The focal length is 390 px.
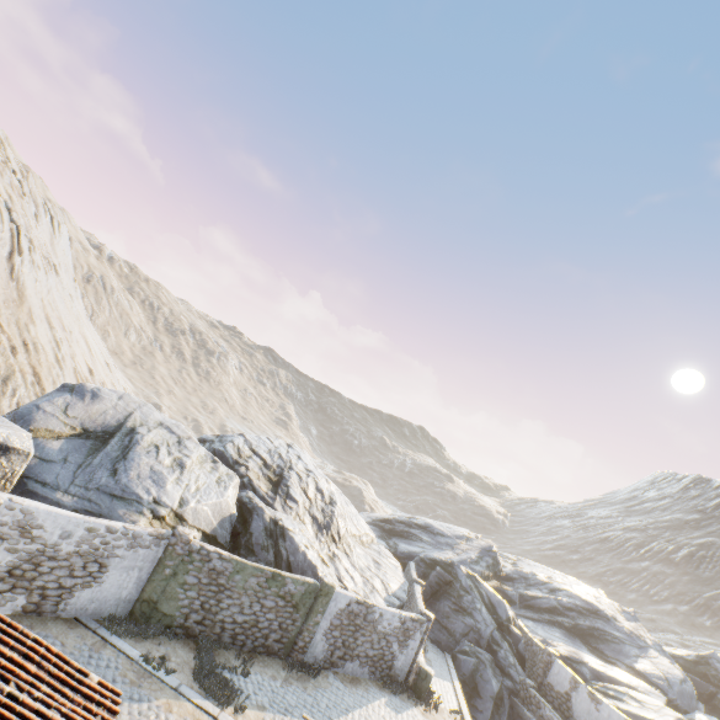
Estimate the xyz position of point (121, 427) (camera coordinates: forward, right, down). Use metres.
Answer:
(17.27, -10.64, 3.07)

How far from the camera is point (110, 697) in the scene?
20.3ft

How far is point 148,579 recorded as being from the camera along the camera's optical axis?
43.3 ft

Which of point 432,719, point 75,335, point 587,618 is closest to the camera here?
point 432,719

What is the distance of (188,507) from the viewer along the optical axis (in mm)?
15486

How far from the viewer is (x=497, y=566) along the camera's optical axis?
3526cm

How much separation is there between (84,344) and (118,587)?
38421mm

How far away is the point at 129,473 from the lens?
48.7 feet

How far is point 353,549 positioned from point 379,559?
3.40m

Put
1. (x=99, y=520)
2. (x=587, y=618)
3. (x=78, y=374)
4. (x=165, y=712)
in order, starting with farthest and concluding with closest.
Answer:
(x=78, y=374) > (x=587, y=618) > (x=99, y=520) > (x=165, y=712)

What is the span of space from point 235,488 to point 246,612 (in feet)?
19.6

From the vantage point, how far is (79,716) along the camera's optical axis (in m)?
5.43

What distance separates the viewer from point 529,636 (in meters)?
26.2

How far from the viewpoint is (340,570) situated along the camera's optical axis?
2174 cm

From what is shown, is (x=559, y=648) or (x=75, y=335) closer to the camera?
(x=559, y=648)

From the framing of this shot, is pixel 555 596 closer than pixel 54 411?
No

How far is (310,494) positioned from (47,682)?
825 inches

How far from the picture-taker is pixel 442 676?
68.8ft

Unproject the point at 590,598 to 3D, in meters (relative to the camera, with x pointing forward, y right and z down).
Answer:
(34.99, 20.39, 21.31)

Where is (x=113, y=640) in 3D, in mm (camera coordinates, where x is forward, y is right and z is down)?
(11815, -7577, 8659)

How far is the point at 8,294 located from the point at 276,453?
80.1ft

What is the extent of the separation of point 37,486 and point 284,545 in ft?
32.8

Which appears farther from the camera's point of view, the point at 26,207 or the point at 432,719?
the point at 26,207
